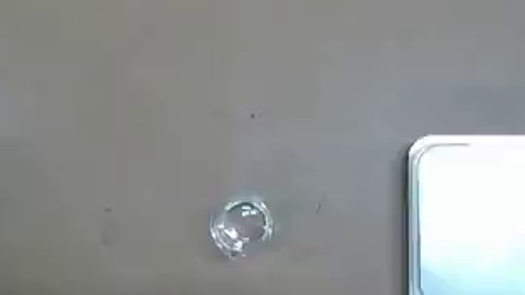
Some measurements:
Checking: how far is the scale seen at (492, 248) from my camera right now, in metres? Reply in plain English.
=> The camera sees the scale seen at (492, 248) at a depth of 0.560 metres.
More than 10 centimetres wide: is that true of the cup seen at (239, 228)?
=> No.
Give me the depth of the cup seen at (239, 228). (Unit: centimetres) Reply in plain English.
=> The cup seen at (239, 228) lies at roughly 58.7 centimetres from the camera.
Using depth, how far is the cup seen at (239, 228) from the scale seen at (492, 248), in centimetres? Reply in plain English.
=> In the real scene, the cup seen at (239, 228) and the scale seen at (492, 248) are separated by 22.2 centimetres, point to point.
